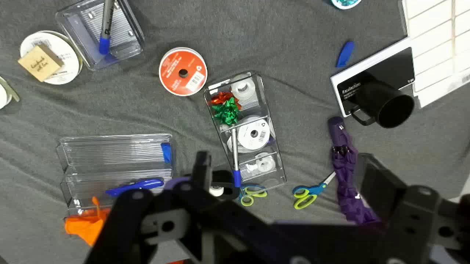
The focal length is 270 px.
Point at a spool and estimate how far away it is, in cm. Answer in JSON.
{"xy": [181, 68], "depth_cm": 55.7}
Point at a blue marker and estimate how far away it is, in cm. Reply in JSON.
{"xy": [105, 39], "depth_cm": 50.0}
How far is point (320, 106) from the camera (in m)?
0.689
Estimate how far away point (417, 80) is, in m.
0.690
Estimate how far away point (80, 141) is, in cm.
63.3
